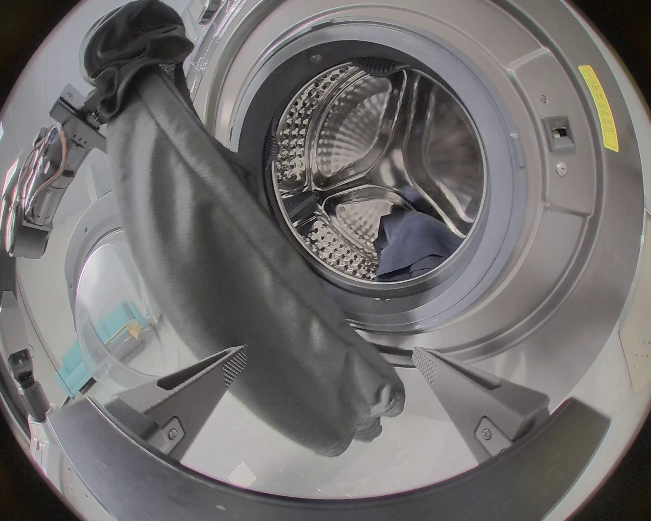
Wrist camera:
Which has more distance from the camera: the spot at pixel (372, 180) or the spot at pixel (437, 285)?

The spot at pixel (372, 180).

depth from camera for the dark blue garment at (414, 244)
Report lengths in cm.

About 26.8 cm.

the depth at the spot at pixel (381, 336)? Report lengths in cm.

About 20.7 cm.

